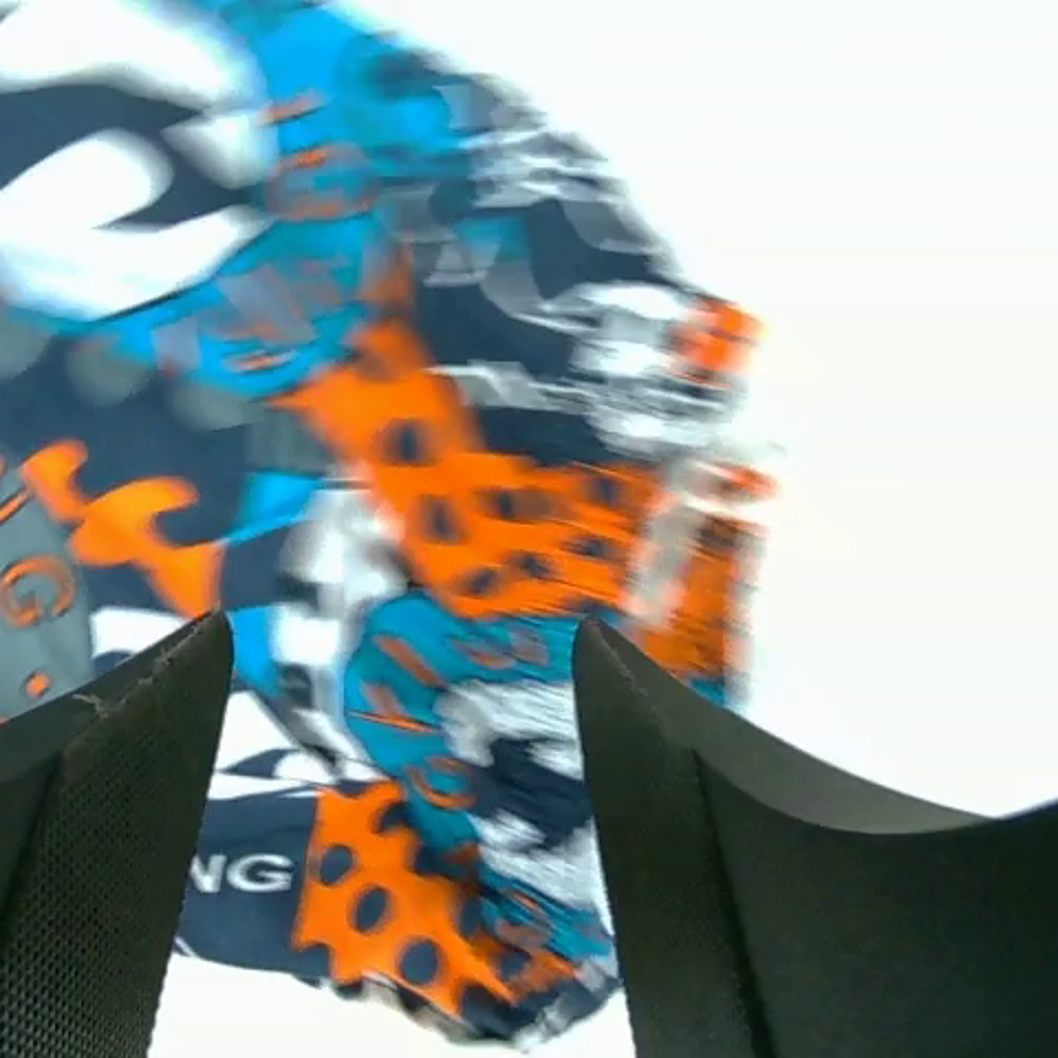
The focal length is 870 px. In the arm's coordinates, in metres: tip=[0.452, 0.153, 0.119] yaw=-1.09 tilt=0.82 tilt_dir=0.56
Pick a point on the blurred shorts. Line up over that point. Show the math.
Blurred shorts: pixel (261, 441)
Spot straight below the gripper: (440, 577)
Error right in the picture ≈ -0.049 m
Error up in the picture ≈ 0.037 m
Picture right, in the arm's axes = (cos(yaw), sin(yaw)) = (cos(-1.09), sin(-1.09)) = (0.462, -0.887)
Picture up, in the arm's axes = (-sin(yaw), cos(yaw)) = (0.887, 0.462)
Move = error right × picture right + error up × picture up = -0.049 × (0.462, -0.887) + 0.037 × (0.887, 0.462) = (0.010, 0.061) m
Target = tip + move = (0.452, 0.153) + (0.010, 0.061) = (0.462, 0.214) m
Length of the move = √(0.010² + 0.061²) = 0.062 m
Lined up already (within 0.02 m)? 0.062 ≥ 0.02, so no
